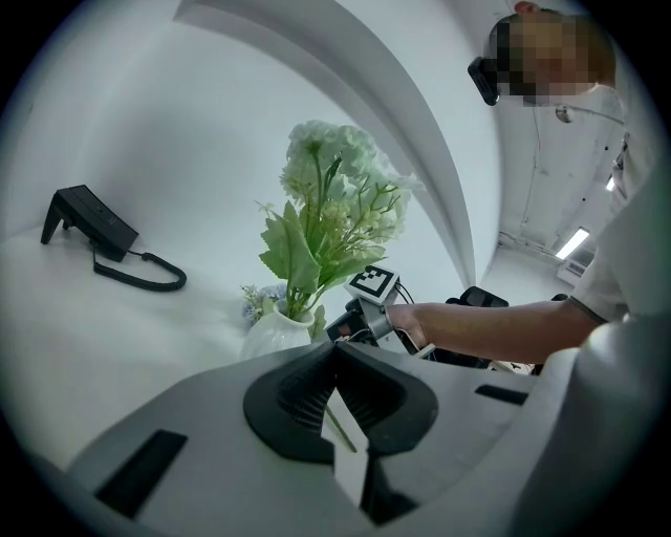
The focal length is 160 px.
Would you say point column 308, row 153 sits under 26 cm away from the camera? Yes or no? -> Yes.
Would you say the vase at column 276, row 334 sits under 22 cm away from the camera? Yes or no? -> Yes.
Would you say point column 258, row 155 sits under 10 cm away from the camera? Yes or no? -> No.
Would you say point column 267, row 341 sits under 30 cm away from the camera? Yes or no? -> Yes.
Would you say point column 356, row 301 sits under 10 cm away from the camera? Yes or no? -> No.
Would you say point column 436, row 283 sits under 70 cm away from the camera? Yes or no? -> No.
